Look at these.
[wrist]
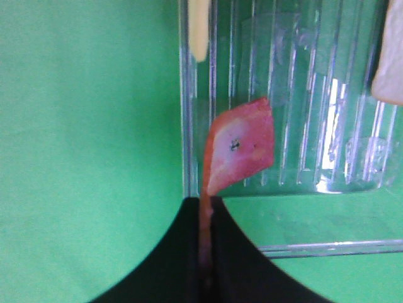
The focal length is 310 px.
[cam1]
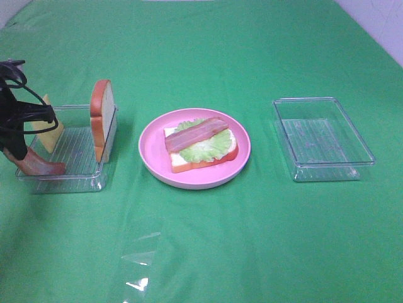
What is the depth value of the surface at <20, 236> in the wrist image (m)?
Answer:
Close to 0.195 m.
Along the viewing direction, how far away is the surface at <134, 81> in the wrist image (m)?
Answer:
Somewhere near 0.170 m.
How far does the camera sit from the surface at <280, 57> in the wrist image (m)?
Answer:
Roughly 0.171 m.
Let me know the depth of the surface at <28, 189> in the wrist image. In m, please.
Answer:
I'd say 0.185 m.
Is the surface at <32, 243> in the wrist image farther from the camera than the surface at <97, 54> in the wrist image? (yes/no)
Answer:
Yes
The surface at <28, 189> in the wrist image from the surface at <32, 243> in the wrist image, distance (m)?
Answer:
The distance is about 0.037 m.
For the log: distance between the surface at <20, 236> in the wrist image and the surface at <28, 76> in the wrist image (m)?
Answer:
Roughly 0.100 m in a straight line.
